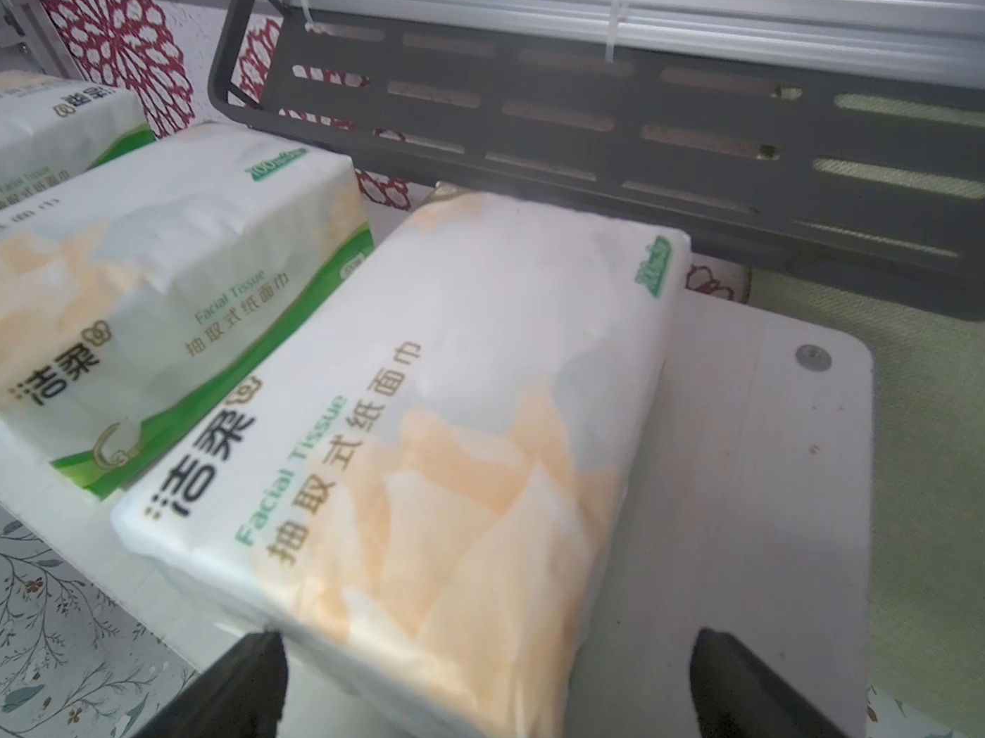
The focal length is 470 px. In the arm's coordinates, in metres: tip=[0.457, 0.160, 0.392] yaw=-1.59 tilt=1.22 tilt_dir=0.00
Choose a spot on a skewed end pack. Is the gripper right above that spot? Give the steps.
Skewed end pack: at (438, 456)
Where the gripper would land: (489, 663)
Error right in the picture: about -0.008 m
Error up in the picture: about 0.024 m
Picture right, in the arm's axes = (cos(yaw), sin(yaw)) = (cos(-1.59), sin(-1.59)) = (-0.019, -1.000)
Picture up, in the arm's axes = (-sin(yaw), cos(yaw)) = (1.000, -0.019)
Move = error right * picture right + error up * picture up = -0.008 * (-0.019, -1.000) + 0.024 * (1.000, -0.019) = (0.024, 0.008) m
Goal = tip + move = (0.457, 0.160) + (0.024, 0.008) = (0.481, 0.168) m
Distance to move = sqrt(0.024^2 + 0.008^2) = 0.025 m
Lined up (within 0.02 m)? 0.025 >= 0.02, so no
